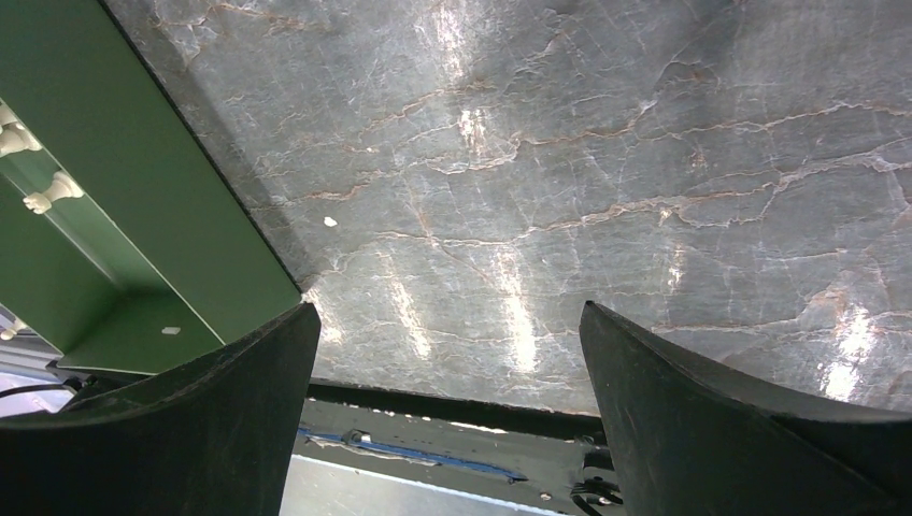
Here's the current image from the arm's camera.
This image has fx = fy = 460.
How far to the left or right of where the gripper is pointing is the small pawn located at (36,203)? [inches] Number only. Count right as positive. -9.3
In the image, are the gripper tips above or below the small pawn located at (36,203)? below
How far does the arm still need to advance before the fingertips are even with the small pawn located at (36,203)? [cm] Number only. 11.2
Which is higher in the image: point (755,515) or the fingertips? the fingertips
